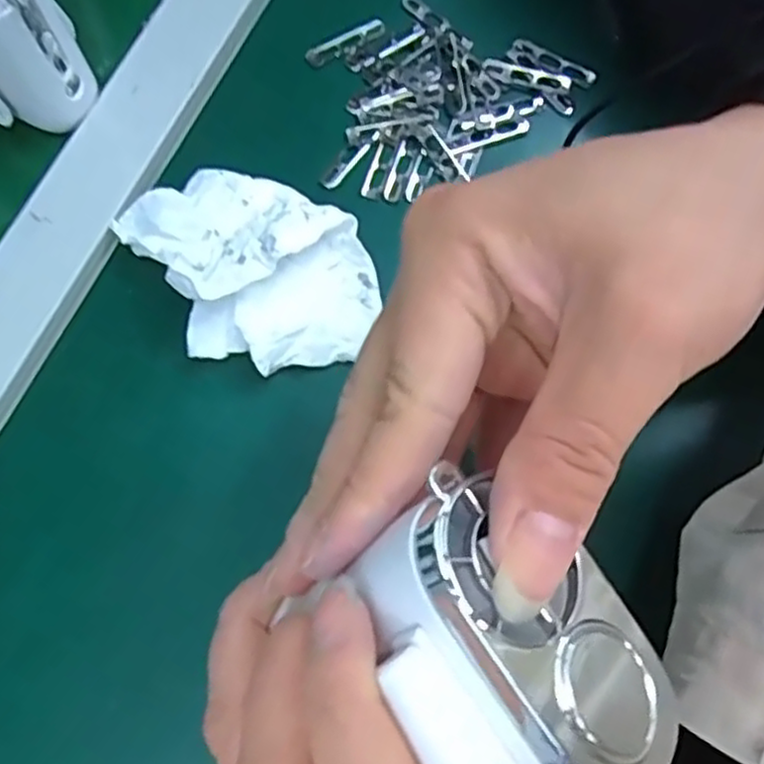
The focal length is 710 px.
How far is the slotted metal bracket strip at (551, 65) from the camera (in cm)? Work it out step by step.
Endpoints: (510, 46), (593, 84)
True span ≈ 4.5 cm
Apparent span = √((593 − 510)² + (84 − 46)²) = 91 px
Depth = focal length × true span / apparent span = 710 × 4.5 / 91 = 35.1 cm
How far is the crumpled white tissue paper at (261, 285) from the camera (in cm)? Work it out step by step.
Endpoints: (112, 231), (357, 231)
True span ≈ 10.5 cm
Apparent span = 357 − 112 = 245 px
Depth = focal length × true span / apparent span = 710 × 10.5 / 245 = 30.4 cm
